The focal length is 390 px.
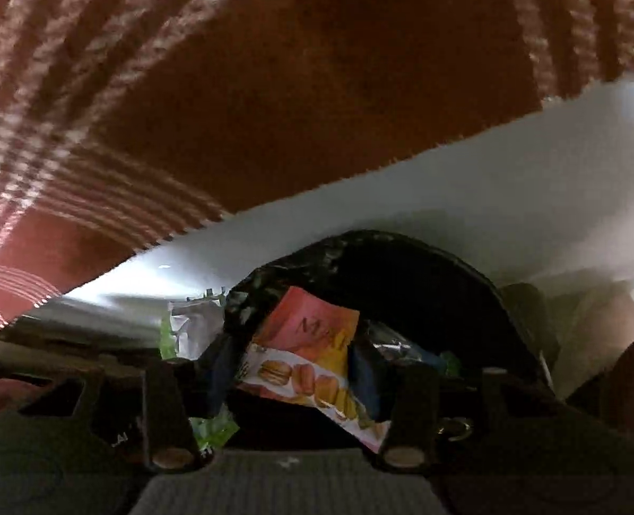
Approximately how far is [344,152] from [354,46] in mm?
42

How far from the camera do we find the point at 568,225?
25.6cm

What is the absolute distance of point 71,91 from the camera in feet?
0.267

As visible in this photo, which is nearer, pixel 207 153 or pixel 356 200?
pixel 207 153

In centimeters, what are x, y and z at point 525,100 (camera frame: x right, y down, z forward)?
(5.4, -4.0, 8.6)

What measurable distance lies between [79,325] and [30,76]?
855 mm

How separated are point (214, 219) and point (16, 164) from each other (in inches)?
3.45

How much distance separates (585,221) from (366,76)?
0.253m

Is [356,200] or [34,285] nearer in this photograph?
[356,200]

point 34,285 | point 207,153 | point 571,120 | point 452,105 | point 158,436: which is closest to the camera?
point 158,436

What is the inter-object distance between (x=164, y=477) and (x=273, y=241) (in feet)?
0.864

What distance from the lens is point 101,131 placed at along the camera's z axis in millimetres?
100

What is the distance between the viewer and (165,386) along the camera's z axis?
0.253ft

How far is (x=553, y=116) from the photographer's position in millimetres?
158

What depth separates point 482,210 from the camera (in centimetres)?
24.3

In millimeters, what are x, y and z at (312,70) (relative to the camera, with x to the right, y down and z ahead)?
(0, -42, 82)

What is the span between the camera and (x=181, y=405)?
70mm

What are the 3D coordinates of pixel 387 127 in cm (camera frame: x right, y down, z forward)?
(1.9, -3.5, 10.2)

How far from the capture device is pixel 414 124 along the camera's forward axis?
0.100 meters

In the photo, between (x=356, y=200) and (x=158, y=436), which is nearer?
(x=158, y=436)

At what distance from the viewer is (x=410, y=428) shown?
67 mm

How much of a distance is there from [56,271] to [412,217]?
25.3 cm

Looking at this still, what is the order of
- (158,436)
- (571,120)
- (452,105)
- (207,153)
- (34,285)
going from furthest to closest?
(34,285)
(571,120)
(207,153)
(452,105)
(158,436)
